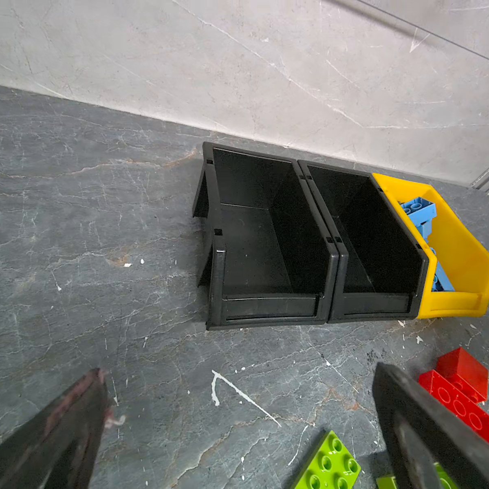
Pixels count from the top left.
Judging by the photo, is the yellow container at pixel x=468, y=262 left of the gripper fingertips or right of them? Return JSON.
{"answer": "right"}
The yellow container at pixel x=468, y=262 is the destination. Which way should the green brick at pixel x=332, y=469 be pushed: left or right? Return JSON.
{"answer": "right"}
In the image, to move the green brick at pixel x=332, y=469 to the yellow container at pixel x=468, y=262, is the direction down or up? Return JSON.
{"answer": "up"}
If the green brick at pixel x=332, y=469 stays put, does the yellow container at pixel x=468, y=262 need a nudge closer to the camera or farther from the camera to meet it? Return JSON.
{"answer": "closer"}
